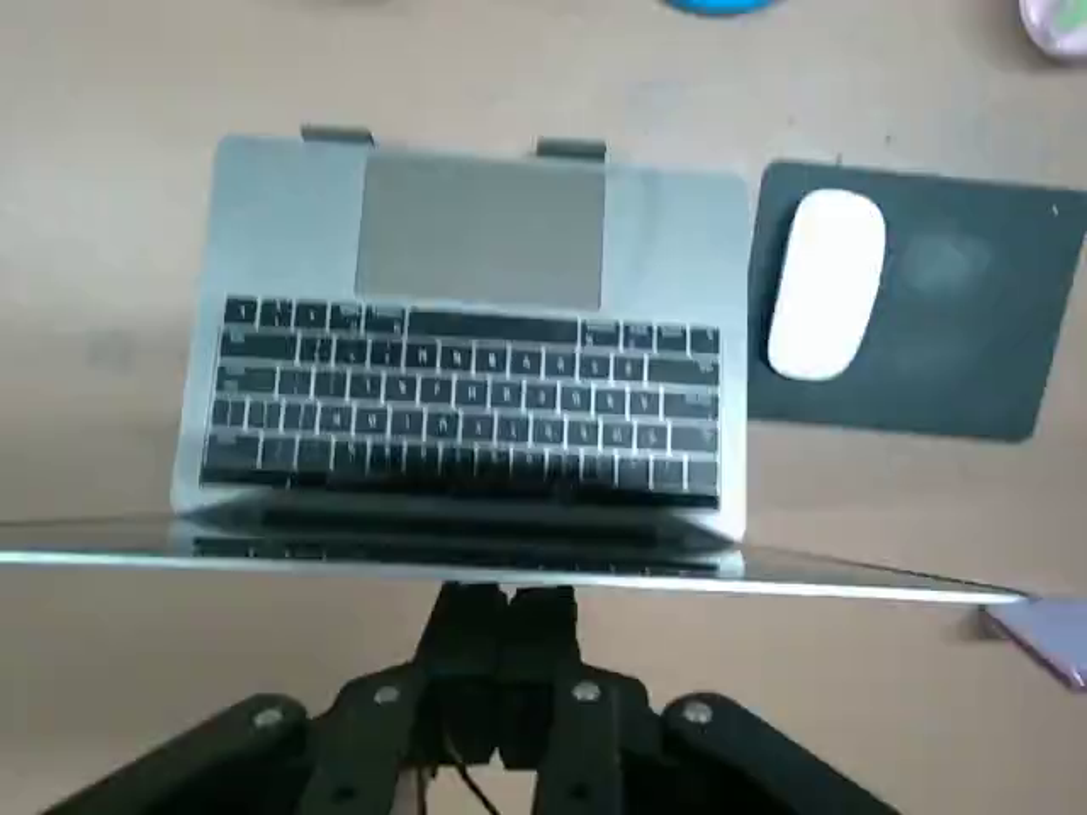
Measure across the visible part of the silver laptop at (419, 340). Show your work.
Physical size ≈ 29.9 cm
Edge pixels: (196, 325), (744, 363)
Apparent size = √((744 - 196)² + (363 - 325)²) = 549 px
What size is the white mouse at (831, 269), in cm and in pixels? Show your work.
Physical size ≈ 11.2 cm
Edge pixels: (810, 378), (847, 192)
Apparent size = √((847 - 810)² + (378 - 192)²) = 190 px
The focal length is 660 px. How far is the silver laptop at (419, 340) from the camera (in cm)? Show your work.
Depth = focal length · physical size / apparent size = 660 · 29.9 / 549 = 35.9 cm
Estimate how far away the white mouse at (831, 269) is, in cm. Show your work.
Depth = focal length · physical size / apparent size = 660 · 11.2 / 190 = 38.9 cm
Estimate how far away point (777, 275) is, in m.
0.413
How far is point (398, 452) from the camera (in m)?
0.350
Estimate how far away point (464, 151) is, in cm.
39.5
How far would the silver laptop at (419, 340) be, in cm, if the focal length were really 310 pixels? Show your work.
Depth = focal length · physical size / apparent size = 310 · 29.9 / 549 = 16.9 cm
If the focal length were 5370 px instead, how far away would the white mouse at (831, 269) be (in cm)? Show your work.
Depth = focal length · physical size / apparent size = 5370 · 11.2 / 190 = 316.5 cm
